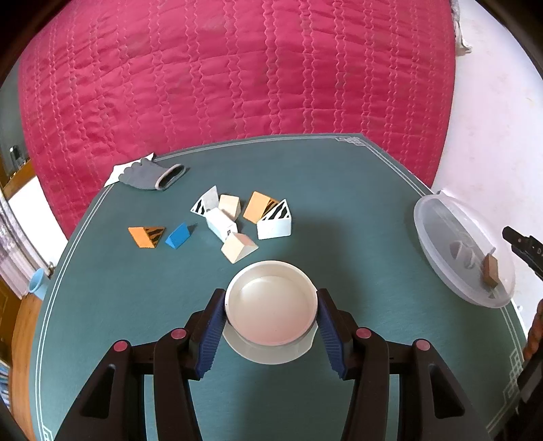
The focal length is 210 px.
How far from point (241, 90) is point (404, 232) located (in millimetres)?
511

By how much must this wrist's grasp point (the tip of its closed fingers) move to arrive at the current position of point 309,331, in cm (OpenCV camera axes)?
(2.0, 1.6, -2.5)

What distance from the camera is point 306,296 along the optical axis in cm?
11.3

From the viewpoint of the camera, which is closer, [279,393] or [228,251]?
[279,393]

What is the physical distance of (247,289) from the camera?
116mm

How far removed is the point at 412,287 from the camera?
0.207 metres

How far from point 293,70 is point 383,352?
2.030ft

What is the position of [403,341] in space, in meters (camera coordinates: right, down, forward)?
(0.133, 0.104, 0.164)

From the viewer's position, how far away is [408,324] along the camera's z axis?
176 mm

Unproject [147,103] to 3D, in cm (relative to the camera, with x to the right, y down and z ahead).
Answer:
(-34.1, -36.9, 40.6)

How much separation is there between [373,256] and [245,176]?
27.0 cm

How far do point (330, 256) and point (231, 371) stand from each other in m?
0.169

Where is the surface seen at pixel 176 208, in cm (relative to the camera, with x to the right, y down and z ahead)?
(-16.3, -5.0, 32.5)

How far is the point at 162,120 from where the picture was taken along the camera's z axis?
1.485 feet

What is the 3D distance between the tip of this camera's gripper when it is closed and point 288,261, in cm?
11.5

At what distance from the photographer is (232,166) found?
0.418m

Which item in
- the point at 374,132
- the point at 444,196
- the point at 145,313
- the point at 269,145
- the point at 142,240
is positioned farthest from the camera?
the point at 374,132

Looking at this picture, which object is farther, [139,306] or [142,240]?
[142,240]

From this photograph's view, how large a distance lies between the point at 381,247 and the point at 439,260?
82 millimetres

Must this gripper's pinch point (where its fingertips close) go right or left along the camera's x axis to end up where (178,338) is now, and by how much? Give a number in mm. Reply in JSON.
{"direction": "left", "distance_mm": 39}

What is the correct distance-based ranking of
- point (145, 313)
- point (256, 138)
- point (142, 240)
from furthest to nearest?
point (256, 138) > point (142, 240) > point (145, 313)

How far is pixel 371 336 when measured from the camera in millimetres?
73

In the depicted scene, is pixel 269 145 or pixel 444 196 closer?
pixel 444 196

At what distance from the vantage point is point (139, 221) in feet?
1.011

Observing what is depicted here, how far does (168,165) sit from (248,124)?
0.246 meters

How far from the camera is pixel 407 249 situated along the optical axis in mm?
247

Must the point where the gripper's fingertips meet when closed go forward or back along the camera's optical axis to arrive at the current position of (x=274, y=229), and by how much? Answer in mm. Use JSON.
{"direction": "forward", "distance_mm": 130}
